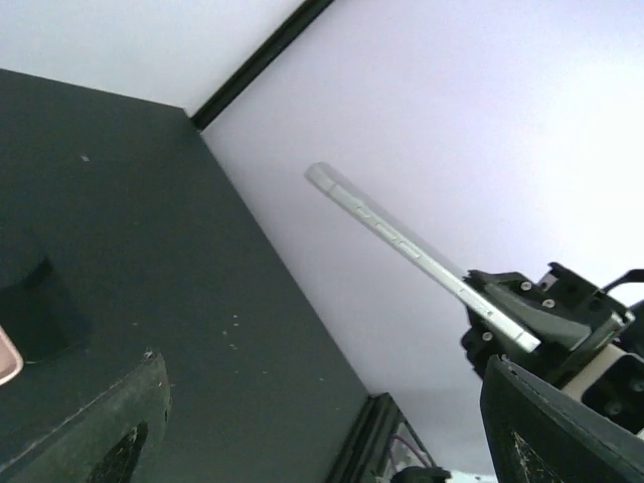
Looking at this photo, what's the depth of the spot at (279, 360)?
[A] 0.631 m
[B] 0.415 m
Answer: [A]
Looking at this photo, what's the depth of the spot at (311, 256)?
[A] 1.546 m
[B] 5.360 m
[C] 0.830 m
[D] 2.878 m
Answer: [C]
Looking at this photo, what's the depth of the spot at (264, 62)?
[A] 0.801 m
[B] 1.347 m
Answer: [A]
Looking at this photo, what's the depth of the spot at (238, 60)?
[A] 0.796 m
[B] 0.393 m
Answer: [A]
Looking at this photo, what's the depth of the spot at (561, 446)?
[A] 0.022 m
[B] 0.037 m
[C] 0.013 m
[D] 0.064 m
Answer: [D]
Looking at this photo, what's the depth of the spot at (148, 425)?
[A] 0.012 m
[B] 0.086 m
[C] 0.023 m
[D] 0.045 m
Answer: [B]
